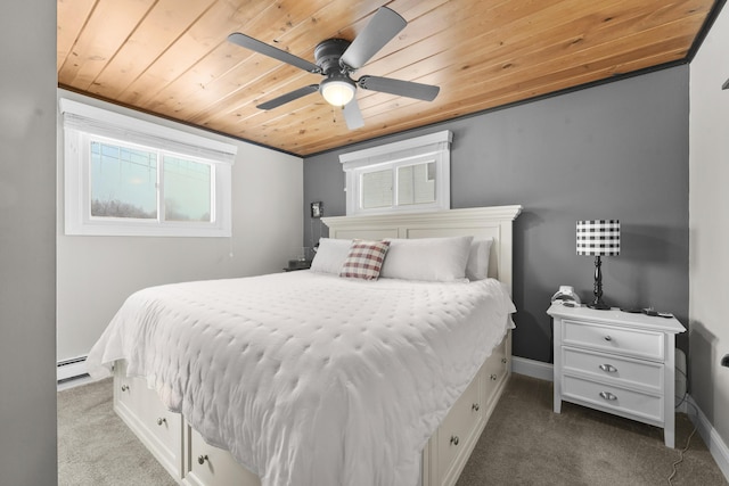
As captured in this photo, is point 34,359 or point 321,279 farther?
point 321,279

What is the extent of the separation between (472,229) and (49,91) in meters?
2.65

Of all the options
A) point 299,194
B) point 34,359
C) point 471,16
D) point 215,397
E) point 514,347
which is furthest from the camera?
point 299,194

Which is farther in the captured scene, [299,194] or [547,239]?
[299,194]

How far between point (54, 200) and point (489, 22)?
2022 mm

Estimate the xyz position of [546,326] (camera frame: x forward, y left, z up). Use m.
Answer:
(2.44, -1.45, -0.66)

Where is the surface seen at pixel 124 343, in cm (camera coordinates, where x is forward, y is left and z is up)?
(166, 130, -54)

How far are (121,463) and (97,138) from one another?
2397 mm

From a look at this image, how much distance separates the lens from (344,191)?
376 centimetres

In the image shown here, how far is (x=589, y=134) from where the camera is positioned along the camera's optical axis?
2.29 metres

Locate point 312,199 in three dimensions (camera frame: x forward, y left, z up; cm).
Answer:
(411, 69, 58)

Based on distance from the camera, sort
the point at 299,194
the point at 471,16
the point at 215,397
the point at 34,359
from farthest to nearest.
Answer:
the point at 299,194 → the point at 471,16 → the point at 215,397 → the point at 34,359

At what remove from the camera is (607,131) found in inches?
87.5

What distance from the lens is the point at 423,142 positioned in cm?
304

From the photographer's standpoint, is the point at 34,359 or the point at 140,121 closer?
the point at 34,359

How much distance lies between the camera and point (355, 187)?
365 cm

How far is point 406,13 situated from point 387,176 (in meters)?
1.91

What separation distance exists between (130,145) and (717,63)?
4052 millimetres

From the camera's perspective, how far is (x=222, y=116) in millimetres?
2896

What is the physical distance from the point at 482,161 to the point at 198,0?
7.59ft

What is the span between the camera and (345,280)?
7.72 ft

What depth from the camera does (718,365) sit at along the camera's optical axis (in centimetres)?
156

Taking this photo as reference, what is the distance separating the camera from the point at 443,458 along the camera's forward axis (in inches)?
49.5
